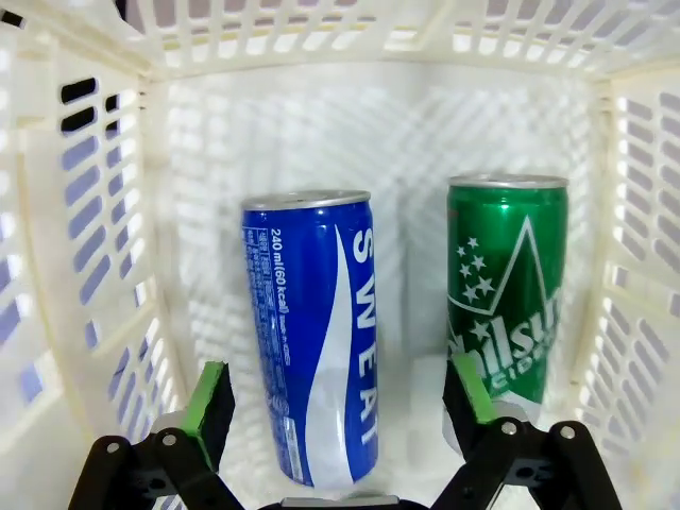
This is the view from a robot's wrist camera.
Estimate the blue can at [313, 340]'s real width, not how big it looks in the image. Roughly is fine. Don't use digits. Five centimetres
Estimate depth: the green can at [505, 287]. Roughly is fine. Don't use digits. Fourteen centimetres
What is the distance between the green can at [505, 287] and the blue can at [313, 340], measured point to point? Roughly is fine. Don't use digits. Seven centimetres
